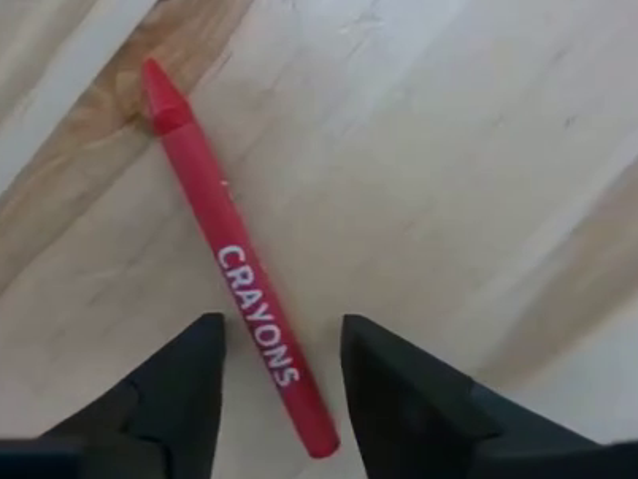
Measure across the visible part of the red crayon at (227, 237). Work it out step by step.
Actual span: about 8.8 cm
Endpoints: (147, 61), (328, 456)
Span in pixels = sqrt((328 - 147)^2 + (456 - 61)^2) = 434 px
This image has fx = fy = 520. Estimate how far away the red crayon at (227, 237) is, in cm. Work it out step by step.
Distance = focal length * actual span / span in pixels = 520 * 8.8 / 434 = 10.5 cm
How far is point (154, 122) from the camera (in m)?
0.095
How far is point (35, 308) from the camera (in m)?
0.105
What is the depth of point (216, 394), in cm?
9.4
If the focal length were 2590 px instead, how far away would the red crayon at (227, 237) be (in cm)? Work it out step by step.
Distance = focal length * actual span / span in pixels = 2590 * 8.8 / 434 = 52.5 cm
